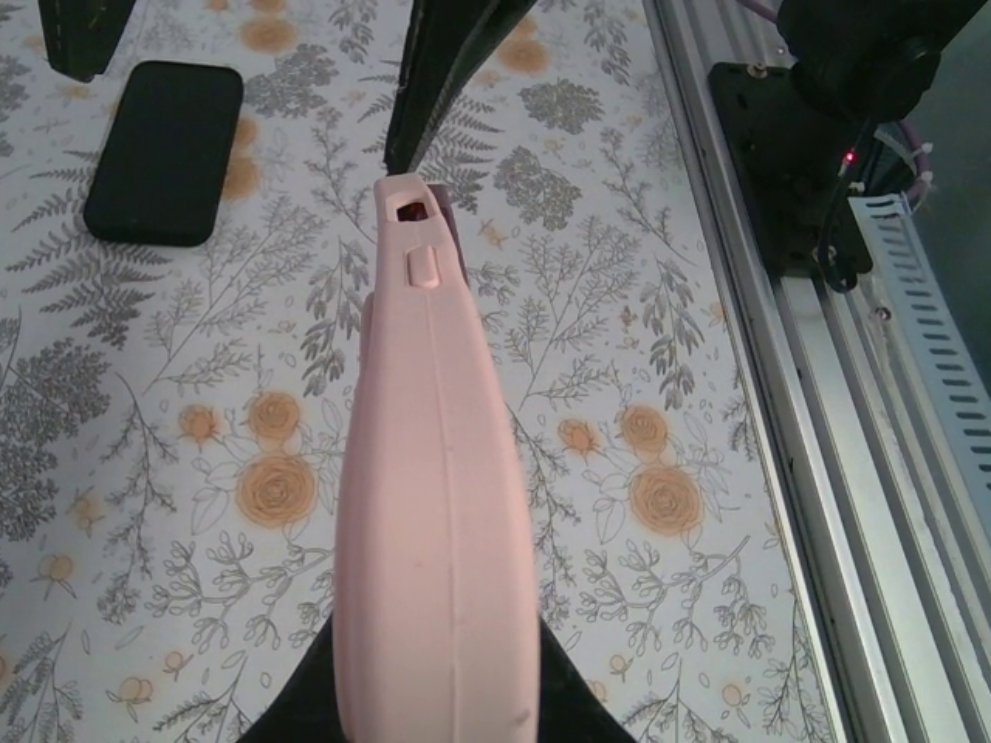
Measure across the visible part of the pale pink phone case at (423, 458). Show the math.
True span ≈ 1.6 cm
Endpoints: (346, 458), (517, 458)
Span in the image = 517 - 346 = 171 px
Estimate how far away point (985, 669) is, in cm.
32.4
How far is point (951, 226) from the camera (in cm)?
46.8
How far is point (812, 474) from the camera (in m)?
0.368
